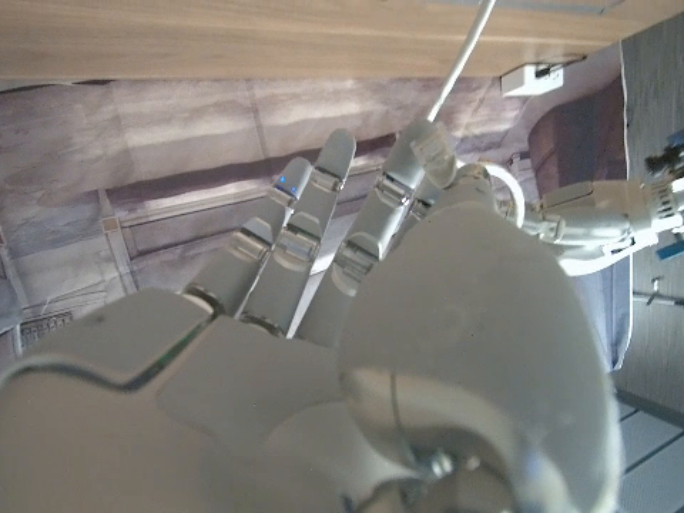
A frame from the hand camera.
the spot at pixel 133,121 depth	22.1 inches
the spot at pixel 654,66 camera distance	62.6 inches
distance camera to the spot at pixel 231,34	18.8 inches
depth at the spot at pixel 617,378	76.3 inches
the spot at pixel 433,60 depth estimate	27.5 inches
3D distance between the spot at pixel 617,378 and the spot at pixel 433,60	86.0 inches
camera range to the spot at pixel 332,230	26.7 inches
